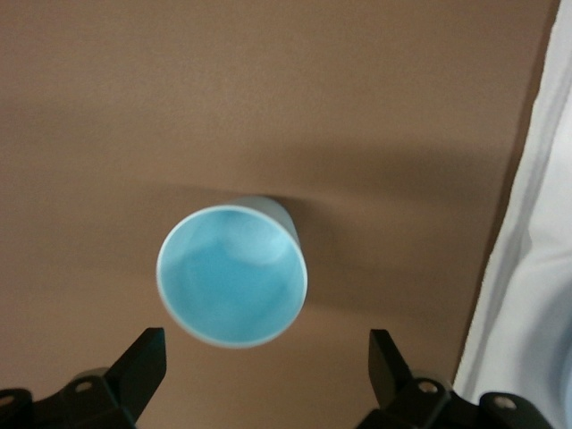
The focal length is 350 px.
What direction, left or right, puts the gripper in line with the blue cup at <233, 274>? Left
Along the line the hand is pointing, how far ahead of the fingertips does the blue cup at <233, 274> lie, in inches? 3in
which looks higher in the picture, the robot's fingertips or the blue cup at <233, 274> The blue cup at <233, 274>
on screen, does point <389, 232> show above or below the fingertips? Above
